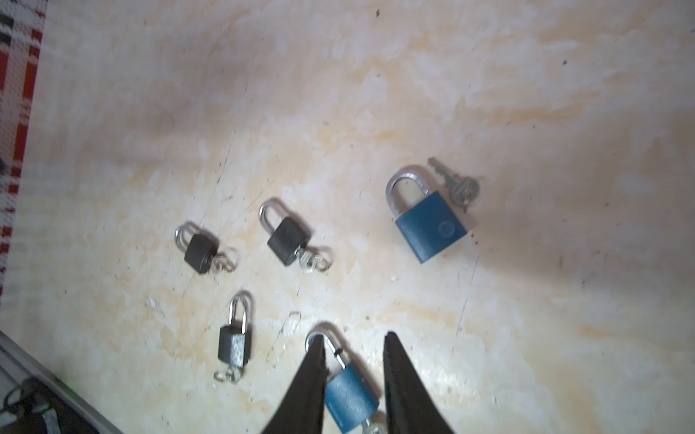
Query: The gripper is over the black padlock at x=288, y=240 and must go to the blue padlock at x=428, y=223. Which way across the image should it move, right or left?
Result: Right.
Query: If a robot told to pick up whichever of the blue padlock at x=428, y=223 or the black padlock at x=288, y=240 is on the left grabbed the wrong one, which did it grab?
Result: The blue padlock.
